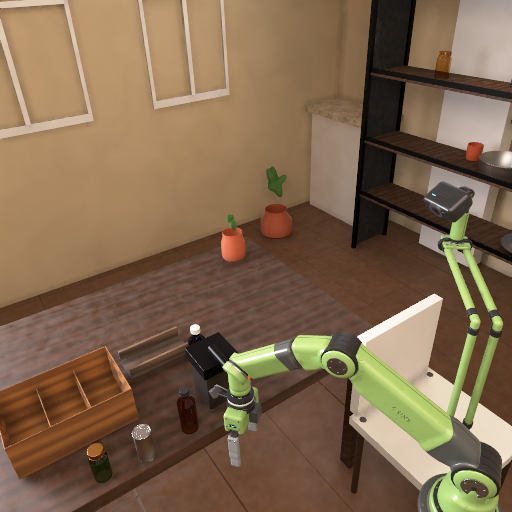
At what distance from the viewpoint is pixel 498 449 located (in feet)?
5.284

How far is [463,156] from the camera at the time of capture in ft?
9.471

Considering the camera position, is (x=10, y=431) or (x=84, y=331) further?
(x=84, y=331)

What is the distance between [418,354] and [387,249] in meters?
1.903

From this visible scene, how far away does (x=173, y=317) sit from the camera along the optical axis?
1.814 m

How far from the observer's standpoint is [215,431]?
53.97 inches

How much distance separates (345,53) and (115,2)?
74.84 inches

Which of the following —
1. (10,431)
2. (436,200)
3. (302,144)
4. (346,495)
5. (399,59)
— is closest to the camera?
(436,200)

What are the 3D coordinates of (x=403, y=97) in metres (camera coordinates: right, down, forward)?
(1.022, -1.098, 3.247)

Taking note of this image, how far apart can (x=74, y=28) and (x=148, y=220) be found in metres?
1.349

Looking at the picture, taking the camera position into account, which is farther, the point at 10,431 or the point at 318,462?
the point at 318,462

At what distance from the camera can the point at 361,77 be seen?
12.423 feet

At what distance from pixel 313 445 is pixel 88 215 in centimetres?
212.3

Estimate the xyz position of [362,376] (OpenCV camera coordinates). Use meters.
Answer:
(0.198, 0.224, 0.870)

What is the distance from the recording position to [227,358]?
1361 mm

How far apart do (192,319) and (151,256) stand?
1967 mm

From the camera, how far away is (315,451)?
2153 millimetres

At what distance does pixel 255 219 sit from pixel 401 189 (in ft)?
4.205

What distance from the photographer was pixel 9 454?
3.937ft

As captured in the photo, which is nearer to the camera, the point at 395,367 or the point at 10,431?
the point at 10,431

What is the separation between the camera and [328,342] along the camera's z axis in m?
0.896

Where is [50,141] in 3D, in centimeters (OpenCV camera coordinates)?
(-127.1, -70.8, 290.0)

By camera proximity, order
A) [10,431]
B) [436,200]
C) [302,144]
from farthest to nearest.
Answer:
[302,144] → [10,431] → [436,200]
